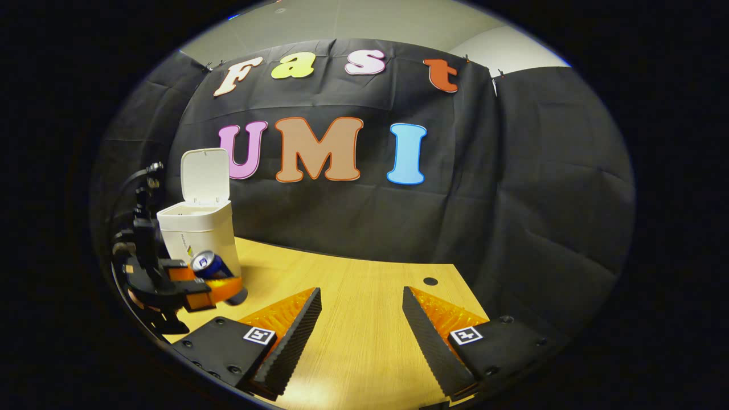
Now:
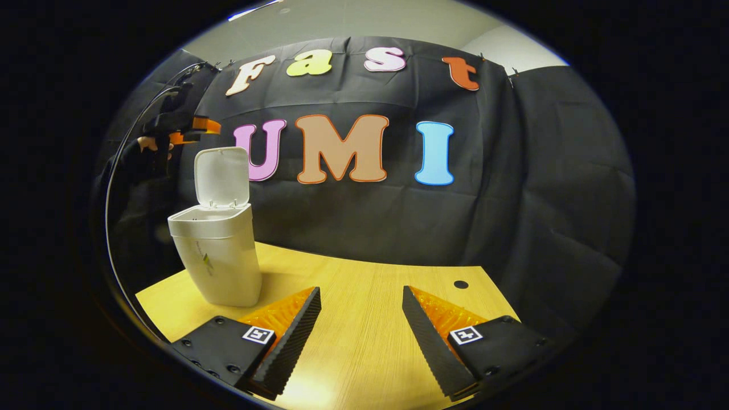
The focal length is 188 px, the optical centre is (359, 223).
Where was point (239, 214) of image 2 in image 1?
[220, 210]
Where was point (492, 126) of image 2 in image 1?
[468, 127]
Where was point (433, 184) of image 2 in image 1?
[404, 183]
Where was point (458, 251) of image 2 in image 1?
[428, 249]
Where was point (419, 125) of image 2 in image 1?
[393, 127]
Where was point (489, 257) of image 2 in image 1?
[460, 255]
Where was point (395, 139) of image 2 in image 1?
[369, 140]
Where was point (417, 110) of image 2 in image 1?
[392, 112]
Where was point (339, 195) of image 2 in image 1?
[315, 193]
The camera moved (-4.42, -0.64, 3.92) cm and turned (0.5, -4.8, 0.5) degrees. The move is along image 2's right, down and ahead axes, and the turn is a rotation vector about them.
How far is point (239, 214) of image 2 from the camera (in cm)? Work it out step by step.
Match in image 1: (220, 210)
Lens distortion: too large to triangulate
Depth by eye ~ 32.6 cm
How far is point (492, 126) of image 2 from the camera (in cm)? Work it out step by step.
Match in image 1: (468, 127)
Lens distortion: too large to triangulate
Depth by eye ~ 53.5 cm
